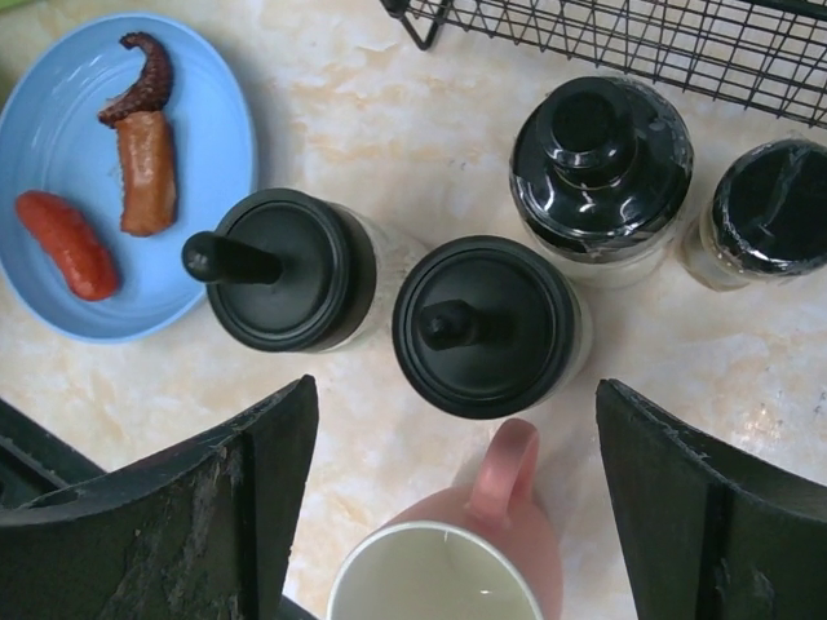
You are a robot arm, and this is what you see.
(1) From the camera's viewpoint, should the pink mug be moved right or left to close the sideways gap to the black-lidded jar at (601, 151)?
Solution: Right
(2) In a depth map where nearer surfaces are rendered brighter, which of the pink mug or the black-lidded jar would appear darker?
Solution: The pink mug
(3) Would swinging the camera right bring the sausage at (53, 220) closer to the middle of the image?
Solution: No
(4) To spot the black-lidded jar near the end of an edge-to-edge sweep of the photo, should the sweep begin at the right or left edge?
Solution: Left
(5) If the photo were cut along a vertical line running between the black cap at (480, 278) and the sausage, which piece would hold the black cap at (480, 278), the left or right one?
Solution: Right
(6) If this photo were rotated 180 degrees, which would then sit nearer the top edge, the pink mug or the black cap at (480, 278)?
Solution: The pink mug
